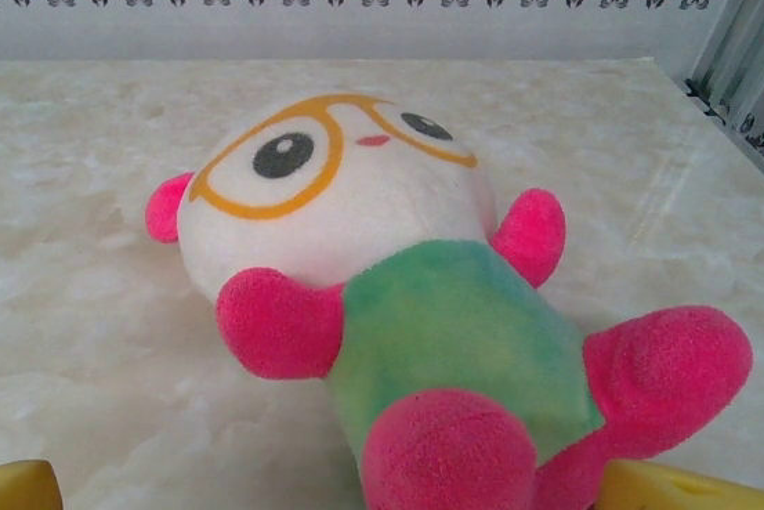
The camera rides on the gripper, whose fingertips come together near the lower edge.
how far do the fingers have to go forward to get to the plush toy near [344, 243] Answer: Approximately 9 centimetres
